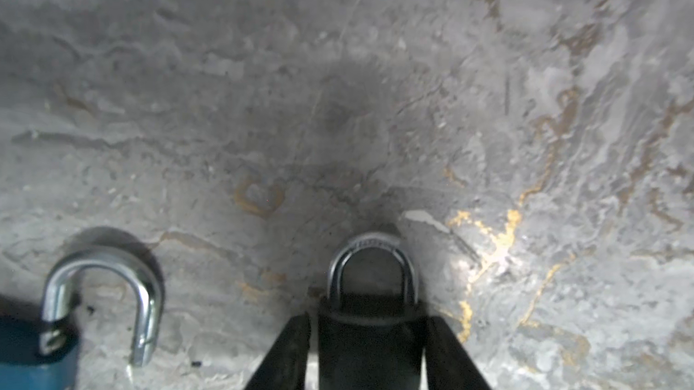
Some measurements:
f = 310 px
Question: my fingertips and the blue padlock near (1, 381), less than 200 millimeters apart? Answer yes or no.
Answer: Yes

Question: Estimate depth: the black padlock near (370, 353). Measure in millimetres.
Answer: About 86 millimeters

